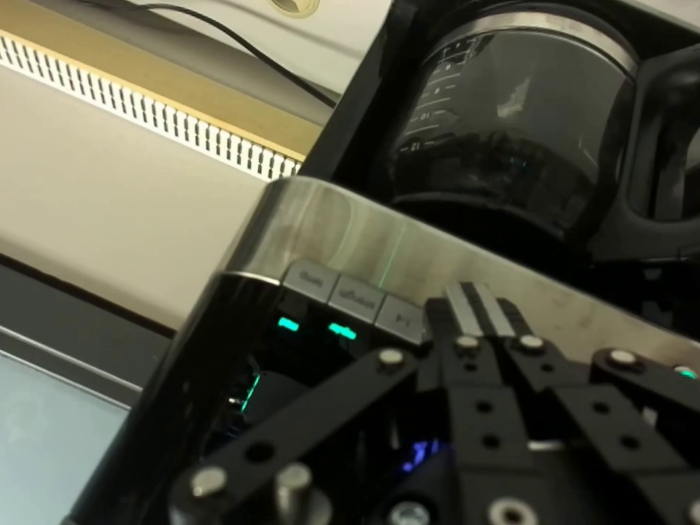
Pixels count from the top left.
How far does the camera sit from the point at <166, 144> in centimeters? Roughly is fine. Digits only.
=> 64
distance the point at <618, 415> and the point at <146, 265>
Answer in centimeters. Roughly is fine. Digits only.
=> 53
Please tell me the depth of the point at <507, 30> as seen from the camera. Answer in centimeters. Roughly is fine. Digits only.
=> 28
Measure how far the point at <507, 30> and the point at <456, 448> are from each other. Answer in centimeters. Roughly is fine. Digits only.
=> 25
